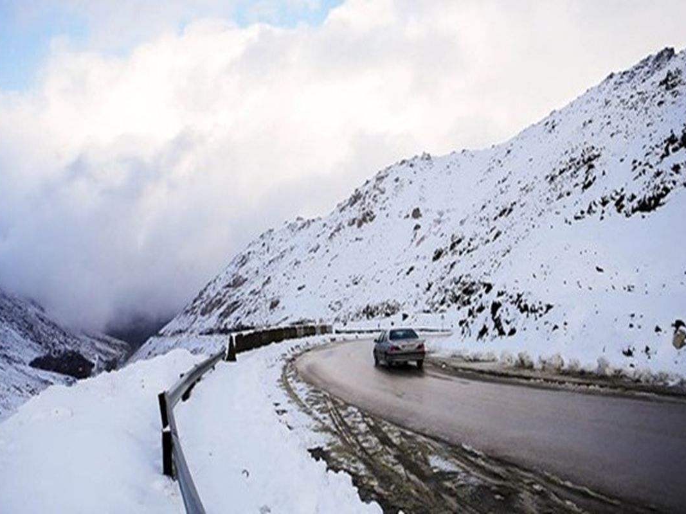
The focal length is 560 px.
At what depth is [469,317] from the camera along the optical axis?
28.9 metres

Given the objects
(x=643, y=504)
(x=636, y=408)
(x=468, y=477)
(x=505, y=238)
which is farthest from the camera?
(x=505, y=238)

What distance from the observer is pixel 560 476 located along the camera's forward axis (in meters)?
6.49

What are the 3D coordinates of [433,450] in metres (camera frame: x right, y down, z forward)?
(1.29, 2.76, 8.05)

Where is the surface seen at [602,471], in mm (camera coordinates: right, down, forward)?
(2990, 2483, 6544)

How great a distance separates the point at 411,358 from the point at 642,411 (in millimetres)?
11617

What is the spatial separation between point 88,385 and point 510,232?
63.0 meters

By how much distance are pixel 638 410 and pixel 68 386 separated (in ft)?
37.9

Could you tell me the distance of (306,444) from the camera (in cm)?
888

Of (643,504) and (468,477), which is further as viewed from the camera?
(468,477)

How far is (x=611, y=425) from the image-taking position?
8.86 meters

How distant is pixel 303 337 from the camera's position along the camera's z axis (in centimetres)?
4918

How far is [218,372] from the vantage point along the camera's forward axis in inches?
830

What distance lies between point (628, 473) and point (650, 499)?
0.92 metres

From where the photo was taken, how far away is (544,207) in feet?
215

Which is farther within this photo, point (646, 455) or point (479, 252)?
point (479, 252)

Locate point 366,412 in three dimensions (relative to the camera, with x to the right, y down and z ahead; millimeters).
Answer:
(470, 3164, 11490)

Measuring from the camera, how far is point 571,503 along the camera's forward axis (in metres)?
5.60

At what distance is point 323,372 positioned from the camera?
65.4ft

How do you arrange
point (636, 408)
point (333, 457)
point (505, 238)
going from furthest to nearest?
point (505, 238) > point (636, 408) > point (333, 457)

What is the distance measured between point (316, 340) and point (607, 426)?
3585 centimetres

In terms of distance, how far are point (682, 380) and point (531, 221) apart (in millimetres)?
53723
